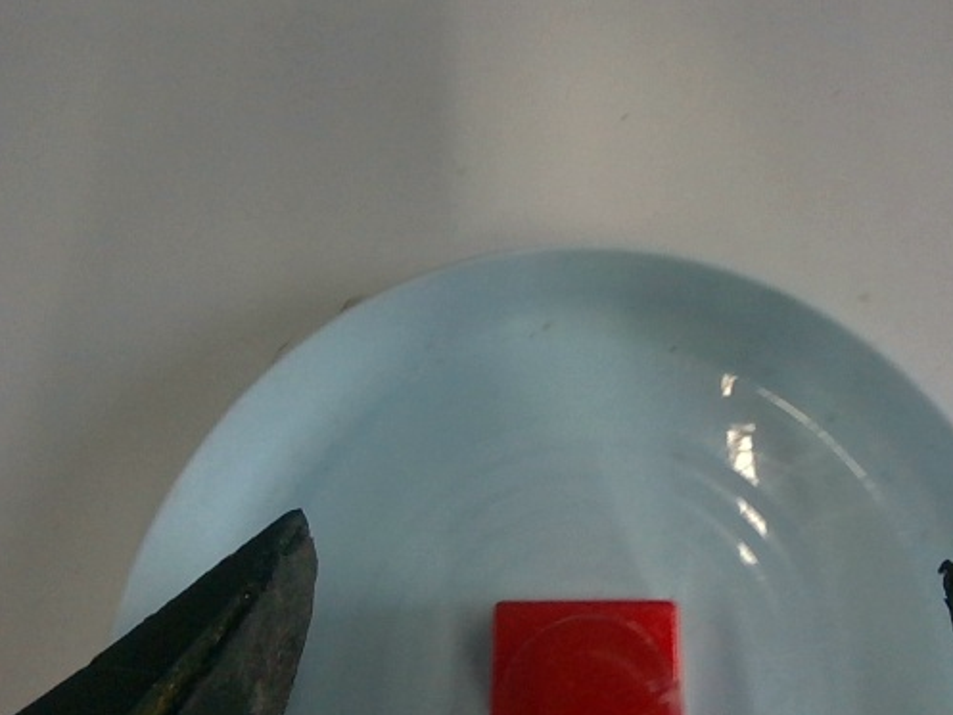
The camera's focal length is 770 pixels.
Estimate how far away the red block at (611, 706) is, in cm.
11.3
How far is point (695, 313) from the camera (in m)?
0.177
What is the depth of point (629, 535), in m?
0.168
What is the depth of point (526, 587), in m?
0.165
